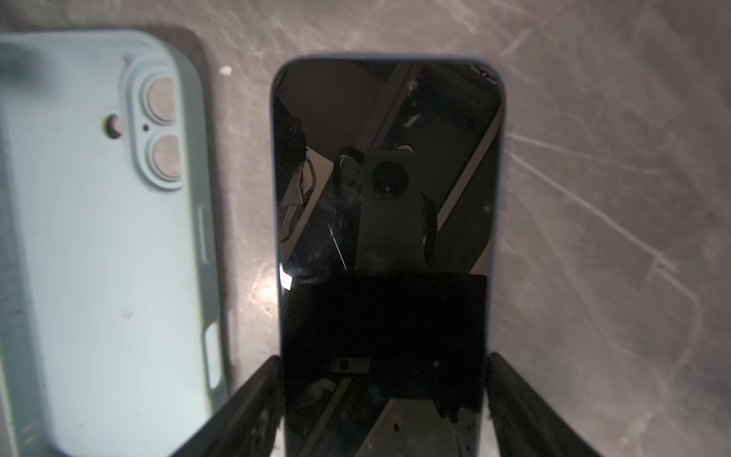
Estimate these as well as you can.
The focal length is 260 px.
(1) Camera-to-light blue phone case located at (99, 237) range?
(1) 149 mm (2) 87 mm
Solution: 2
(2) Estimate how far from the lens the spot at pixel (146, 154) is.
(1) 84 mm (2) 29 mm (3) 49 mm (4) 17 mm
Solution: 1
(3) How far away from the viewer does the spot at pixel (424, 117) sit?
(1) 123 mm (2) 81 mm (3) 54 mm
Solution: 2
